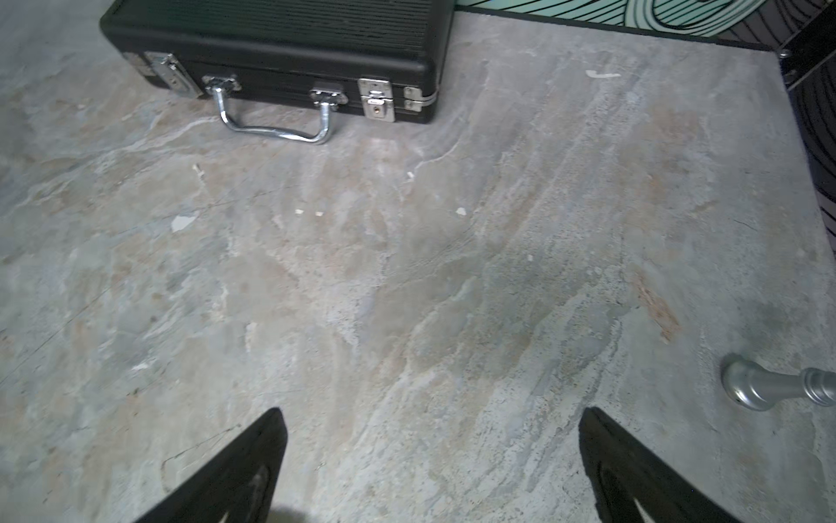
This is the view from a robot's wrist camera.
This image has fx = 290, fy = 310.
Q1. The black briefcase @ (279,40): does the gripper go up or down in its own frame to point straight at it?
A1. up

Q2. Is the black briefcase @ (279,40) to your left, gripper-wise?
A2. yes

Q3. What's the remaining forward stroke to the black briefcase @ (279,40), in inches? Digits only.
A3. 9.2

